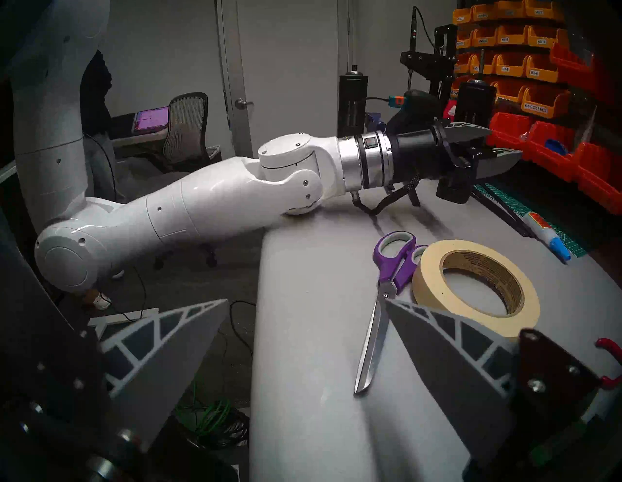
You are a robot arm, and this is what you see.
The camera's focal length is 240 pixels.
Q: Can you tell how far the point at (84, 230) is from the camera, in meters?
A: About 0.234 m from the camera.
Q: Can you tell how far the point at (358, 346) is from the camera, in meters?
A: About 0.181 m from the camera.
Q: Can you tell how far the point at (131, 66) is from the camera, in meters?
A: About 1.701 m from the camera.
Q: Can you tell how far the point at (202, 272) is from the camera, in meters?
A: About 1.554 m from the camera.
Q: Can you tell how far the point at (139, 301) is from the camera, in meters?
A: About 1.333 m from the camera.
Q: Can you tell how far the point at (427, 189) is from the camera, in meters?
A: About 0.449 m from the camera.
